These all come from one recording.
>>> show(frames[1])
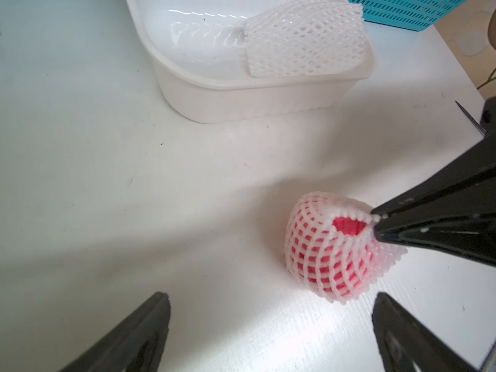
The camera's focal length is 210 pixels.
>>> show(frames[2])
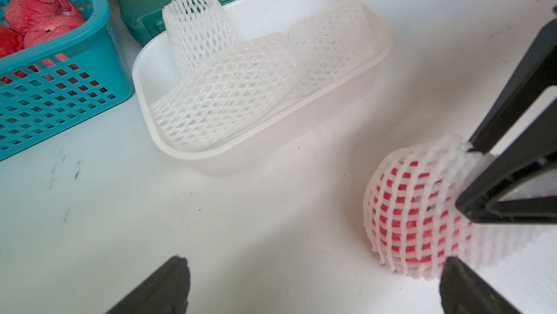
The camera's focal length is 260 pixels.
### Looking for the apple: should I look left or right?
left

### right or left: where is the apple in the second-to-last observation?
right

